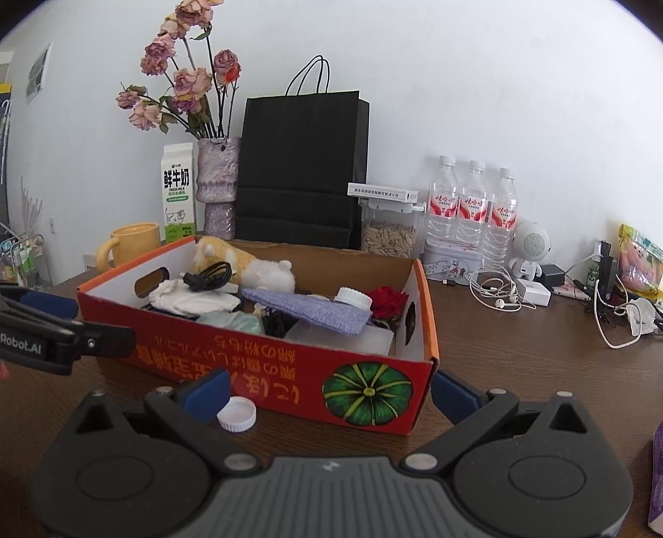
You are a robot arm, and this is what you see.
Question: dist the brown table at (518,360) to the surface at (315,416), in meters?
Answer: 0.242

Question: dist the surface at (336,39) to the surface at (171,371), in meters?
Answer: 0.709

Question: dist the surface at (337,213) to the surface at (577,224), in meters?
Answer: 0.531

